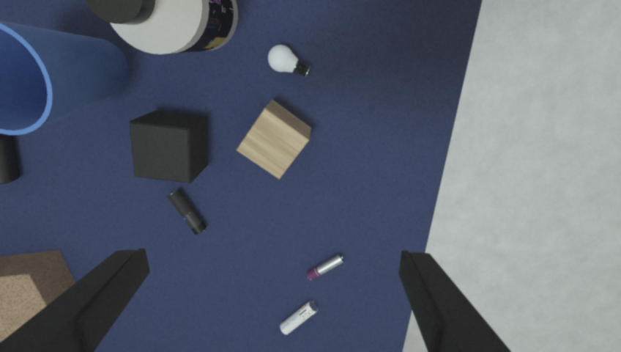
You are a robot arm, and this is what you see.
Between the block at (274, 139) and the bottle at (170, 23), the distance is 11 cm.
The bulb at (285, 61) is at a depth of 27 cm.
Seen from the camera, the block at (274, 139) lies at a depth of 27 cm.
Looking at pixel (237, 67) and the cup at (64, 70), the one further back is pixel (237, 67).
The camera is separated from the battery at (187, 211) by 33 cm.
